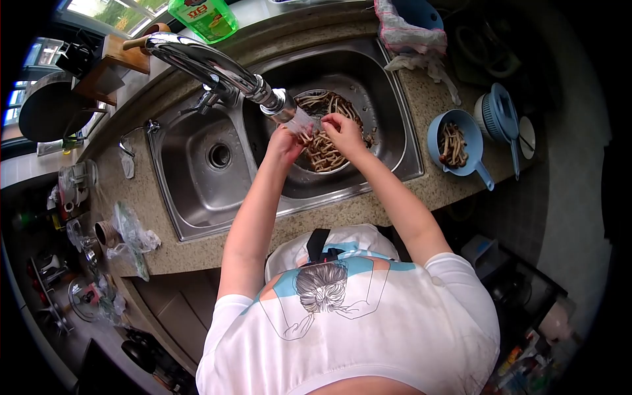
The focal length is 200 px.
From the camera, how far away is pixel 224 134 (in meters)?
0.658

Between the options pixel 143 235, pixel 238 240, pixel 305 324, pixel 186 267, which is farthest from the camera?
pixel 186 267

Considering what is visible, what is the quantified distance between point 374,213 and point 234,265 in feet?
1.190

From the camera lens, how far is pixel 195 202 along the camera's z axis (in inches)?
26.84

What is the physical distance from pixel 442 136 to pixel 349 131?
28.1 cm

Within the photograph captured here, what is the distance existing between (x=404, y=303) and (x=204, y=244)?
0.561 metres

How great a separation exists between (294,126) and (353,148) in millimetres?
136

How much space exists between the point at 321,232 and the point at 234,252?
187 millimetres

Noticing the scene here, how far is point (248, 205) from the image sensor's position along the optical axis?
1.197ft

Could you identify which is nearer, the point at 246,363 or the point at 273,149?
the point at 246,363

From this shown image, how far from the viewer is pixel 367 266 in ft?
0.778

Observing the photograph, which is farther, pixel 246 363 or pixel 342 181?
pixel 342 181

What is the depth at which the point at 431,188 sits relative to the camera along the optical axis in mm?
491

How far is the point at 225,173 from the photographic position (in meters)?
0.692

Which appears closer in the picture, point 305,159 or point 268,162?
point 268,162

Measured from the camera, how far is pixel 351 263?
0.247 m

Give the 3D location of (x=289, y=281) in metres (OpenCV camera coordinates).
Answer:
(-0.024, 0.110, 0.235)

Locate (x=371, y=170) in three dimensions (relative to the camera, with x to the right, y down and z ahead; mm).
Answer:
(121, -43, 378)

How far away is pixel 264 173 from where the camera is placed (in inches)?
15.48

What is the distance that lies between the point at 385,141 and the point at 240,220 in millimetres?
556

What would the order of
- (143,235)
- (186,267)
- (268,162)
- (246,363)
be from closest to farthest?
(246,363), (268,162), (143,235), (186,267)

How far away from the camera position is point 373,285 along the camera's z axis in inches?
8.23

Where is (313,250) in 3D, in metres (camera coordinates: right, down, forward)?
(0.009, 0.109, 0.374)
